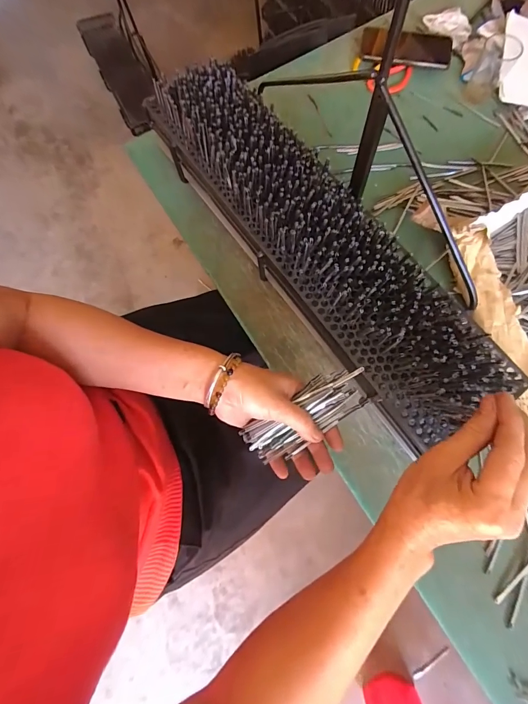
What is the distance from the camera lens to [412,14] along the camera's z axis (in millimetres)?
619

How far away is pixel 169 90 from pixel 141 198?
0.89 m

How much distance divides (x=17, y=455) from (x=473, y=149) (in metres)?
0.70

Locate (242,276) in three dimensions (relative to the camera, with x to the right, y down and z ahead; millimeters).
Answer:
(-29, -117, 492)

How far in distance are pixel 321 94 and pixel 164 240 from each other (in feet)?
2.66

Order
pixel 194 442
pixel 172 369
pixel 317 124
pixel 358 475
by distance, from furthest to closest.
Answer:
1. pixel 317 124
2. pixel 194 442
3. pixel 358 475
4. pixel 172 369

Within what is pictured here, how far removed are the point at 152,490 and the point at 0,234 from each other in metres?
1.46

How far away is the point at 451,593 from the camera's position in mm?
400

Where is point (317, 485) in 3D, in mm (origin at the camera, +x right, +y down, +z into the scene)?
(161, 364, 1004)

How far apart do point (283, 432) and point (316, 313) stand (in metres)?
0.14

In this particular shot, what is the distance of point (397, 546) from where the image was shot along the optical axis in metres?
0.26

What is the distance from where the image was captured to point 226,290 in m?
0.49

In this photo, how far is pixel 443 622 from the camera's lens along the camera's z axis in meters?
0.40

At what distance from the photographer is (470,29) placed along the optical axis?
556 mm

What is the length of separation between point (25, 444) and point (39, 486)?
0.096 ft

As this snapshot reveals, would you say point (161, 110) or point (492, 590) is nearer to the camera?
point (492, 590)

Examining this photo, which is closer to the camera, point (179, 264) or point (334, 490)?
point (334, 490)

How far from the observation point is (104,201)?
1.29m

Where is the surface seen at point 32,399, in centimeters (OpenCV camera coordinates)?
(-16.9, 3.1, 26.8)

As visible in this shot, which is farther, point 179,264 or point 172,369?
point 179,264

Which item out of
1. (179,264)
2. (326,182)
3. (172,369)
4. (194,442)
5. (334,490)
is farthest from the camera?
(179,264)

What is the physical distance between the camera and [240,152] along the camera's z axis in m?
0.40

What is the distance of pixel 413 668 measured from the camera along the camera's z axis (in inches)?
35.62
